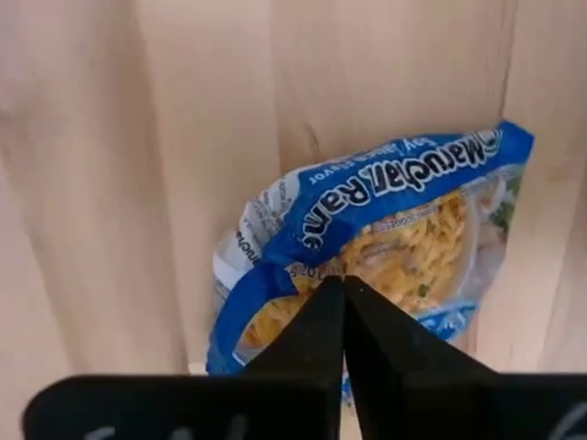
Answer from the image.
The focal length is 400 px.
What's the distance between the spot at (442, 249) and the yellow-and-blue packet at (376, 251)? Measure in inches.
About 1 in
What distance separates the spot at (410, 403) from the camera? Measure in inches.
About 2 in
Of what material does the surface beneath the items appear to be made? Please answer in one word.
Wood
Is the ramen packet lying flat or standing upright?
Lying flat
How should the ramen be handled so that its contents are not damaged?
Grip gently, without crushing it
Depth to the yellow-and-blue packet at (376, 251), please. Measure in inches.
About 5 in
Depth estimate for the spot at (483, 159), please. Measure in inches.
About 5 in
